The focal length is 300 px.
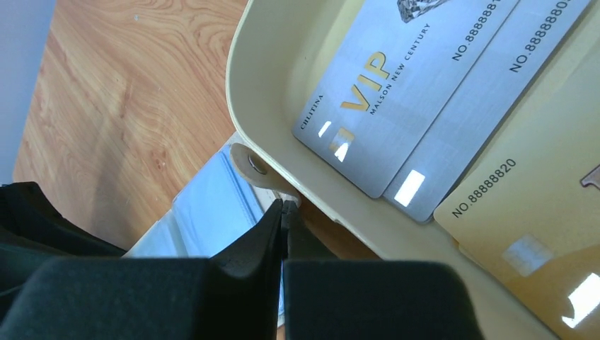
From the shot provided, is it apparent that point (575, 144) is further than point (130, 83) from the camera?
No

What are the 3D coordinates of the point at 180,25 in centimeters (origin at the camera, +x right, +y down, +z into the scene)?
(-9.1, -11.1, 23.5)

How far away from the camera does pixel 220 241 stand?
185mm

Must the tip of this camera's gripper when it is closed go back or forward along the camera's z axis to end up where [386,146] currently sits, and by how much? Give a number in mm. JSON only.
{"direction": "back", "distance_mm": 31}

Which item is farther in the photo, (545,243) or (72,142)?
(72,142)

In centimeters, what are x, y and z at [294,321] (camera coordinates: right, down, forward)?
(0.0, 1.5, 3.0)

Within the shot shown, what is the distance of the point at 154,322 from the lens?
0.029 metres

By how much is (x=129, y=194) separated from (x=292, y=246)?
22.8cm

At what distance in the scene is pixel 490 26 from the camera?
0.101 m

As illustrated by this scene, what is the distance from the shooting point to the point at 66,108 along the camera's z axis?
387 millimetres

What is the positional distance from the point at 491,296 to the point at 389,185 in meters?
0.048

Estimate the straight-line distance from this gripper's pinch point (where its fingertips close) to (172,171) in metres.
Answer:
0.117

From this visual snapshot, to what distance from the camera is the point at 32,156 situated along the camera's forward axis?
1.525 ft

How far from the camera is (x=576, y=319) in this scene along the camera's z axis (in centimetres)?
8.3

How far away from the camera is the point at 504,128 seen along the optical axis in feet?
0.317

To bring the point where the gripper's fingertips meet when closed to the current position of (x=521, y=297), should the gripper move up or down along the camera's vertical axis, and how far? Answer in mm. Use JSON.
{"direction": "down", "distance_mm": 19}

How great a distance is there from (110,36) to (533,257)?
388 mm

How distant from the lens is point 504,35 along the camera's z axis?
0.098 metres

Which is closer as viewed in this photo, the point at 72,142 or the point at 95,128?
the point at 95,128

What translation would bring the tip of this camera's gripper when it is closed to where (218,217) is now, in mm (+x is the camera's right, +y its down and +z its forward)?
(-42, 11, 38)

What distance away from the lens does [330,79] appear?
0.136 metres

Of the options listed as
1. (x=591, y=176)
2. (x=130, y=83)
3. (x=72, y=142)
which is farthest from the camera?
(x=72, y=142)

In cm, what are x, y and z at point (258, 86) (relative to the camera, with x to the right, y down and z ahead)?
(-1.7, -3.6, 13.6)

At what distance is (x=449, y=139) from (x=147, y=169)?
0.741 ft

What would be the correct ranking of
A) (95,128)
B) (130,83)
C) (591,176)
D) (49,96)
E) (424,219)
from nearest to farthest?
(591,176) → (424,219) → (130,83) → (95,128) → (49,96)

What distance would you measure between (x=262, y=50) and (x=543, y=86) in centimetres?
10.3

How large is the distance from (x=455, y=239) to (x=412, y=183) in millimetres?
23
